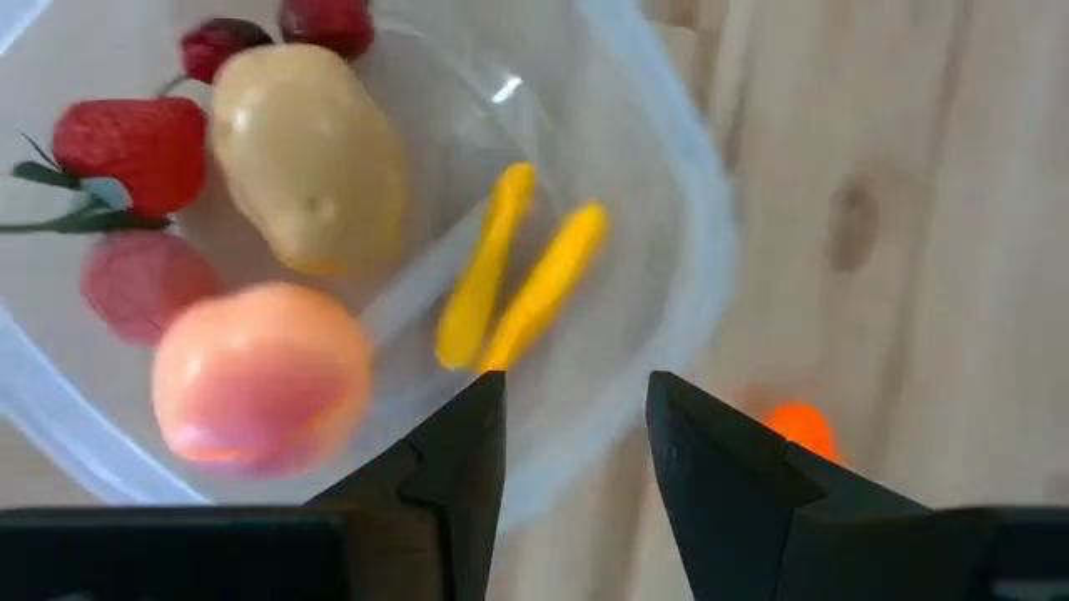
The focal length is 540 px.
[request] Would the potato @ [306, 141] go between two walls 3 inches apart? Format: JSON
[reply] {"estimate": true}
